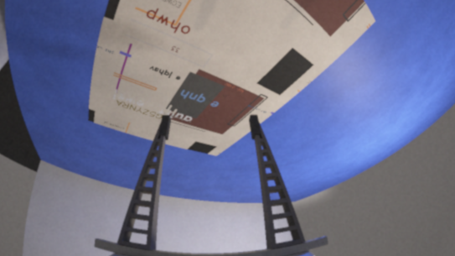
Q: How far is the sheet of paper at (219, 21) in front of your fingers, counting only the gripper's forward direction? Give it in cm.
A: 5.1
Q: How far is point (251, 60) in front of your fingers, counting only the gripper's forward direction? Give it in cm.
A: 5.3
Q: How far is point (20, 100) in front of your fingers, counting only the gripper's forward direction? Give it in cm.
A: 3.9
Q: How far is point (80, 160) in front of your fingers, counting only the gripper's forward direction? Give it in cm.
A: 4.4
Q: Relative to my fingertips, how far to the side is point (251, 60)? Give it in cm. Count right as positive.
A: +3.8
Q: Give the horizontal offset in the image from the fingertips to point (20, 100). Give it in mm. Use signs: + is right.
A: -285
